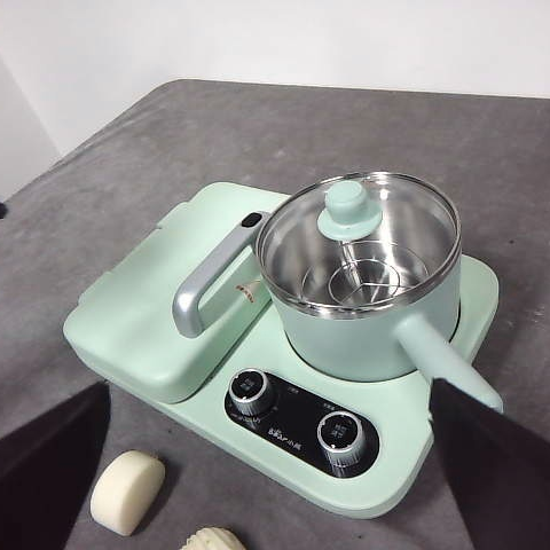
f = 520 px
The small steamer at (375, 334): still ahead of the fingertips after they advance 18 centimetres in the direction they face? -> Yes.
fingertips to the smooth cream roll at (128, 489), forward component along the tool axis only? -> 9 inches more.
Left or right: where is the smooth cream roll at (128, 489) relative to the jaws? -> Left, that's it.
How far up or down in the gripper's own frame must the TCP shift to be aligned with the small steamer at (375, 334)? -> The gripper's vertical error to the small steamer at (375, 334), expressed in its own frame, is 4 inches down.
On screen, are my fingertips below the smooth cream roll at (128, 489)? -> No.
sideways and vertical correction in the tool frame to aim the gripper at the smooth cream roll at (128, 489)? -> Go 4 inches to the left and 9 inches down.
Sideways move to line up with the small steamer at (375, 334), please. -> 3 inches to the right, roughly.
